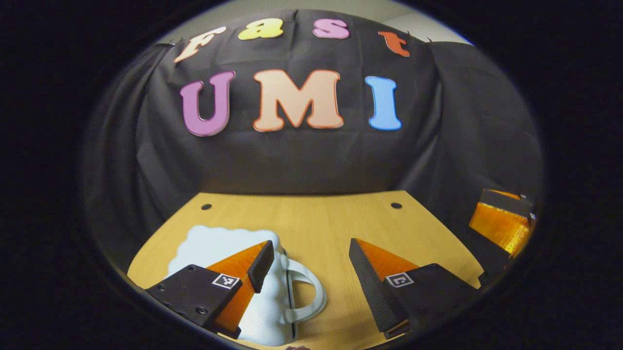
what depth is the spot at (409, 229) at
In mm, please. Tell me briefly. Somewhere near 432 millimeters.
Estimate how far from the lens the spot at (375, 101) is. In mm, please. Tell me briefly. Roughly 520 millimeters from the viewpoint.
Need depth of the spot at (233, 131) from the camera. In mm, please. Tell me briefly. About 536 millimeters from the camera.
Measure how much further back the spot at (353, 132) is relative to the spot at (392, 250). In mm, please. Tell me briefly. Looks like 213 millimeters.
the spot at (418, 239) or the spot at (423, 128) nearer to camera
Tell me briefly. The spot at (418, 239).
